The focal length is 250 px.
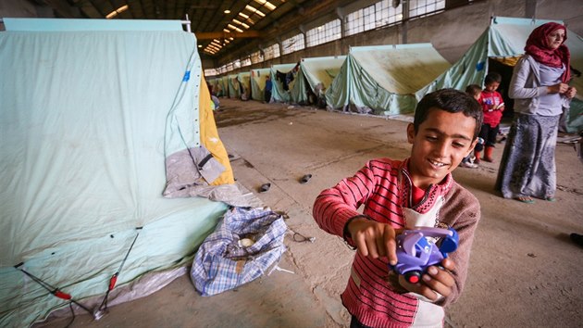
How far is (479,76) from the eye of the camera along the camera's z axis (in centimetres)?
539

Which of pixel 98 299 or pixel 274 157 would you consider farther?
pixel 274 157

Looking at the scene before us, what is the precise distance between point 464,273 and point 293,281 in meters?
1.30

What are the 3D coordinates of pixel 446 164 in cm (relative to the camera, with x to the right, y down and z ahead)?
(48, 0, 79)

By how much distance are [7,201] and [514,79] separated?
4.29 metres

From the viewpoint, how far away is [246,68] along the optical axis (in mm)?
27547

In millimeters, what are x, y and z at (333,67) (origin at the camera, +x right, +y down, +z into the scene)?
(1754, -4029, 10547)

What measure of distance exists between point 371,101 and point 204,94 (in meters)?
6.42

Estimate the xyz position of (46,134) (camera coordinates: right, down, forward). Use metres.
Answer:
(-1.91, -0.23, 1.98)

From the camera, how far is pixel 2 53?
192cm

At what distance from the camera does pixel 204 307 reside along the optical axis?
5.48ft

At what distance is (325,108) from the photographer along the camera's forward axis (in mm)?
10008

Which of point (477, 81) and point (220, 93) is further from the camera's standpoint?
point (220, 93)

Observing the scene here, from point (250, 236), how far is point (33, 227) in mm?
1551

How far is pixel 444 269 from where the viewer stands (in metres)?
0.58

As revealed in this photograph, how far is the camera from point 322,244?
7.23ft

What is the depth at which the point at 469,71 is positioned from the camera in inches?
218

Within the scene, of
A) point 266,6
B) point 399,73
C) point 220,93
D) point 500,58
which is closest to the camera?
point 500,58

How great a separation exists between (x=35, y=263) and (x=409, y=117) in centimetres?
737

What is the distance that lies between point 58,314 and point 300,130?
5.64 m

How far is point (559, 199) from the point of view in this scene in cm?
260

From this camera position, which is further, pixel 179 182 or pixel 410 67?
pixel 410 67

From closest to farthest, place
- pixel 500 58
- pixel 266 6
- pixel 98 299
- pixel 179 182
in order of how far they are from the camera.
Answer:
pixel 98 299 < pixel 179 182 < pixel 500 58 < pixel 266 6
